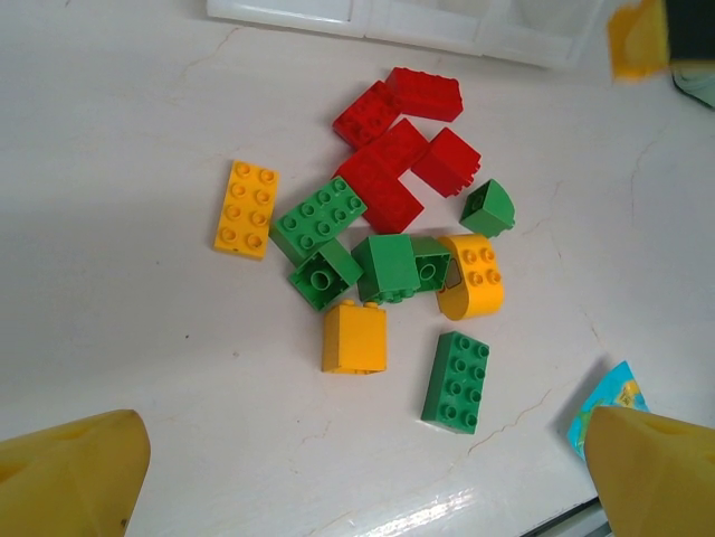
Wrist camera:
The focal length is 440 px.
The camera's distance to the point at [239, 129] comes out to 12.2 inches.
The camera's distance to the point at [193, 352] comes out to 10.2 inches.
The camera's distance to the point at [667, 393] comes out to 15.9 inches.
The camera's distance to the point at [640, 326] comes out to 16.4 inches.
